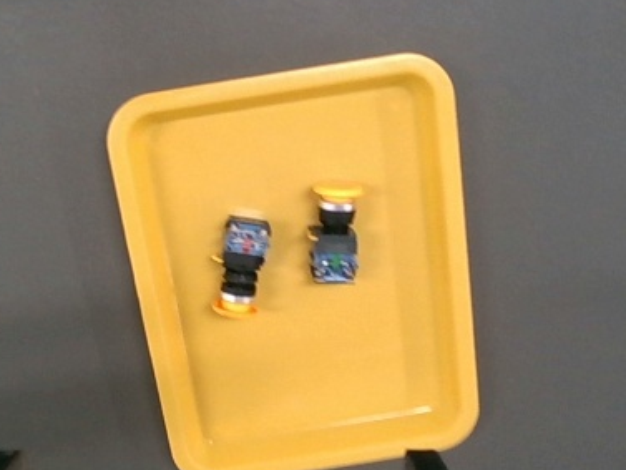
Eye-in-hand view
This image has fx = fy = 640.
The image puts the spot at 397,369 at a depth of 57.7cm.
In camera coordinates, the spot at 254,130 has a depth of 51.3cm.
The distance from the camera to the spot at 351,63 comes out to 49.4cm.
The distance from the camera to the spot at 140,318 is 53.8cm.
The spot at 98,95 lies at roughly 49.4cm from the camera.
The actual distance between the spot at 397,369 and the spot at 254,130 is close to 24.4cm.
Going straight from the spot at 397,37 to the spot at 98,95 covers 24.0cm.
